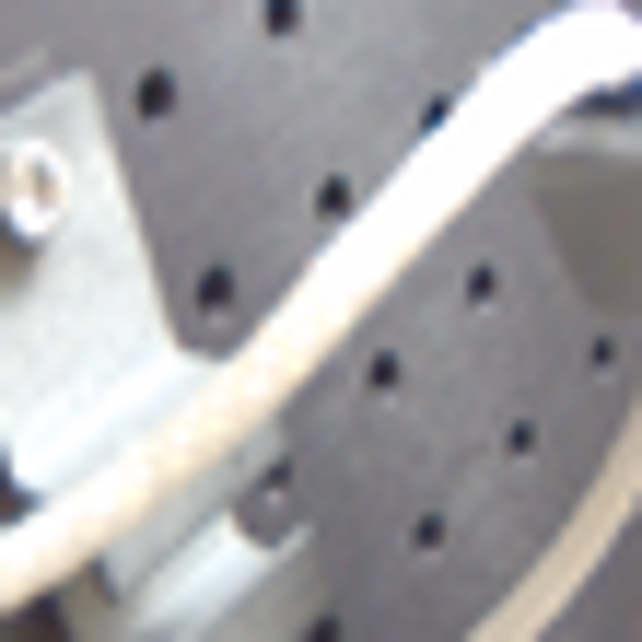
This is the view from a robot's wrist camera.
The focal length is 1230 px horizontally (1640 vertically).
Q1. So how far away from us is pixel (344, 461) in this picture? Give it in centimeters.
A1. approximately 20.3 cm

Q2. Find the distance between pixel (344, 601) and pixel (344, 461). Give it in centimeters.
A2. approximately 1.8 cm

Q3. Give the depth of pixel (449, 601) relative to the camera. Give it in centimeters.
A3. approximately 21.9 cm

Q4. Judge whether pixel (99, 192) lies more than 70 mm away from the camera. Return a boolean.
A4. true

